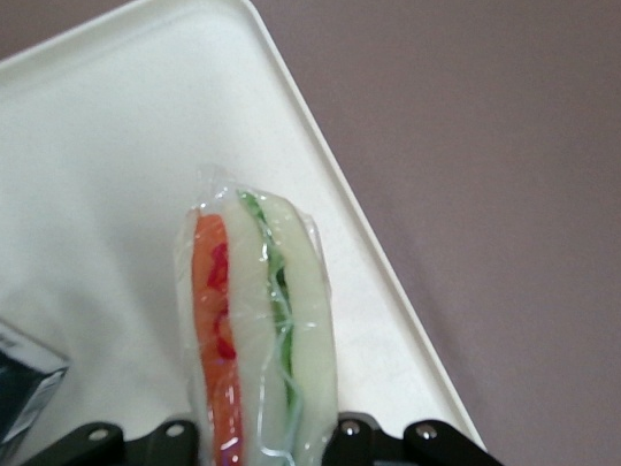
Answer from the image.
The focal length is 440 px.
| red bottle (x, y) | Not found. |
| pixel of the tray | (75, 134) |
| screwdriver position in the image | Not visible. |
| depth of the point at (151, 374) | 212 millimetres. |
